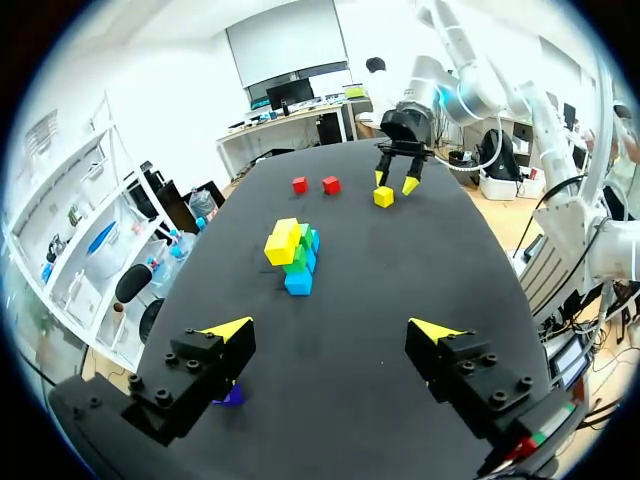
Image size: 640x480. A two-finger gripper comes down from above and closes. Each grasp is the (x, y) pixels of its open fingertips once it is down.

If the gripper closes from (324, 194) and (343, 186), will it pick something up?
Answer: Yes

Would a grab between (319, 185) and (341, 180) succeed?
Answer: No

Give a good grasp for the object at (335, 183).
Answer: [[320, 191], [343, 186]]

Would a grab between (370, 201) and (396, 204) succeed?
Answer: Yes

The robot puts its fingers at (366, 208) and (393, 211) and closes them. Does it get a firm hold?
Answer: No

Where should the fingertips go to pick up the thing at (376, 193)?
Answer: [[370, 196], [398, 205]]

